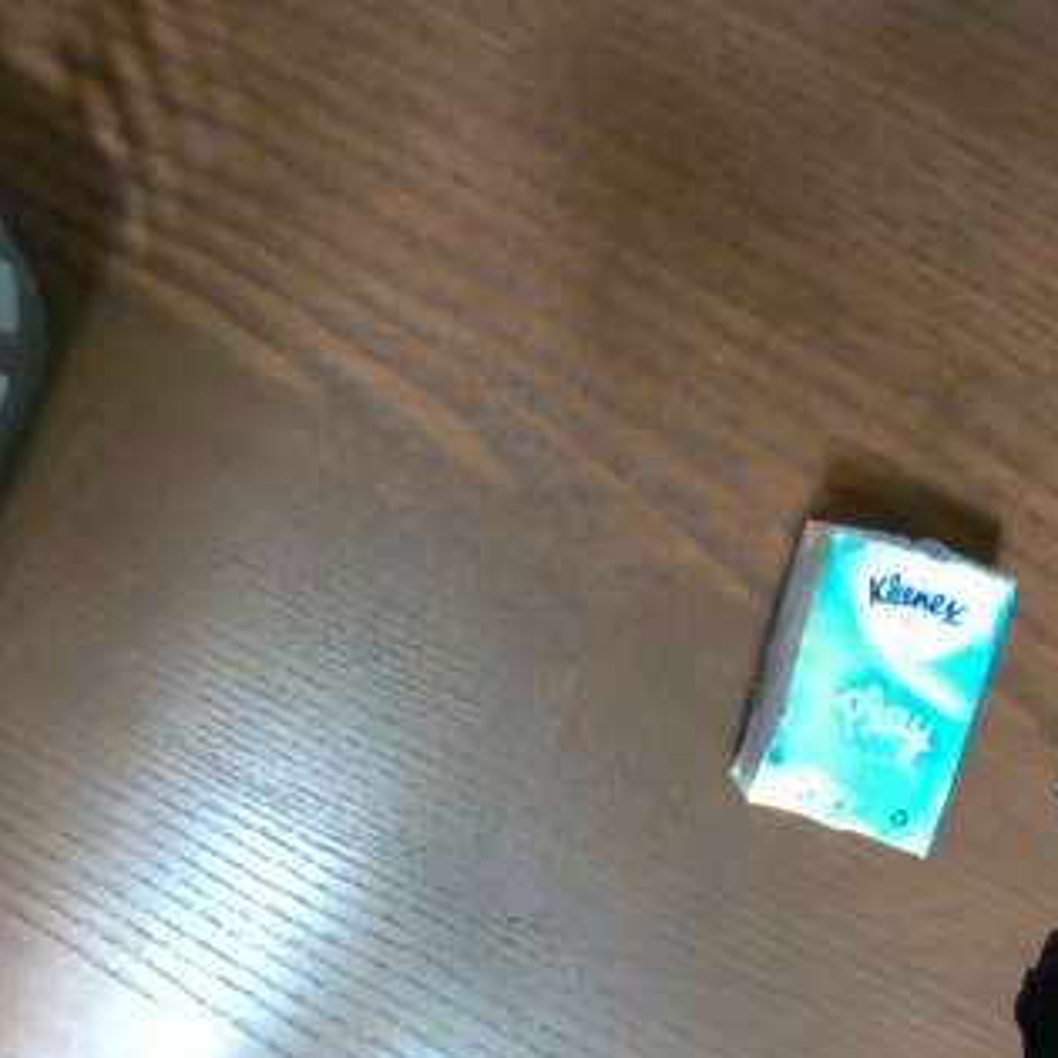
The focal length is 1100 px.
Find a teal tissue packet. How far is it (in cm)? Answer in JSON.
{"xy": [895, 609], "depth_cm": 27.3}
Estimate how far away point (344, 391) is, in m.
0.305
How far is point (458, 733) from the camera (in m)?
0.312
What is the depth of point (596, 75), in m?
0.294
